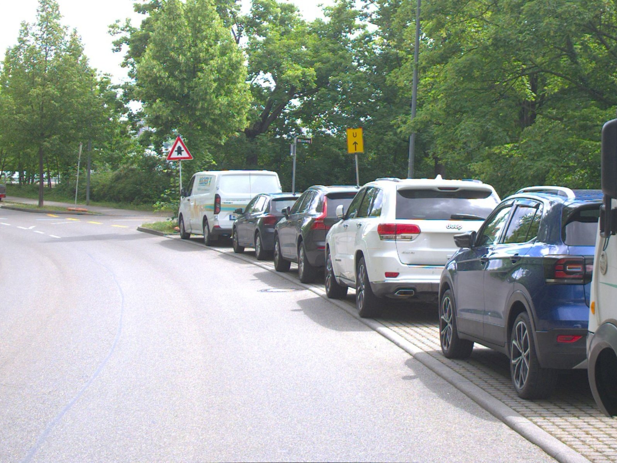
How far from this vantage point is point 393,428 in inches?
355

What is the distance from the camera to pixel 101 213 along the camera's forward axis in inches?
2186

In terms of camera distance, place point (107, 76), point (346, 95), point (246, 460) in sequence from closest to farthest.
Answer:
point (246, 460) → point (346, 95) → point (107, 76)

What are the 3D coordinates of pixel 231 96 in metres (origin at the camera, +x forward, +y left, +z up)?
(41.48, 2.42, 4.22)

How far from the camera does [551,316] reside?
9.32 metres

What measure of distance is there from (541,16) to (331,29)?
41218mm

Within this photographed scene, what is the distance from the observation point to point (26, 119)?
57098 mm

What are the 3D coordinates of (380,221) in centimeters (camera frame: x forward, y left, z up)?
(1646, -90, 12)

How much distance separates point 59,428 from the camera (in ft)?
30.3

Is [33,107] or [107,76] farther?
[107,76]

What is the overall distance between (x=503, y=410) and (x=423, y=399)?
3.23 ft

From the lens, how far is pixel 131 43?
63683 millimetres

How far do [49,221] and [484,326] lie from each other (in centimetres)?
4160

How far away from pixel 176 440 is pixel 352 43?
57.0m

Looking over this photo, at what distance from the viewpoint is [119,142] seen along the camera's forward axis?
7128cm

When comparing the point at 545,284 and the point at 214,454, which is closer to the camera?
the point at 214,454

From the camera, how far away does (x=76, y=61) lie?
57.7m

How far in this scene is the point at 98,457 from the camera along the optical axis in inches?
319

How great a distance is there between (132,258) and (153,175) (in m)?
28.2

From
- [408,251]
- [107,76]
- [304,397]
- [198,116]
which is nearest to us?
[304,397]

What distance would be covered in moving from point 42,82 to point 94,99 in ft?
7.96

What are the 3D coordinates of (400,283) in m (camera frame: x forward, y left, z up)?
(15.51, -1.08, -0.60)

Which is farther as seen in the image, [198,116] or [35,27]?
[35,27]
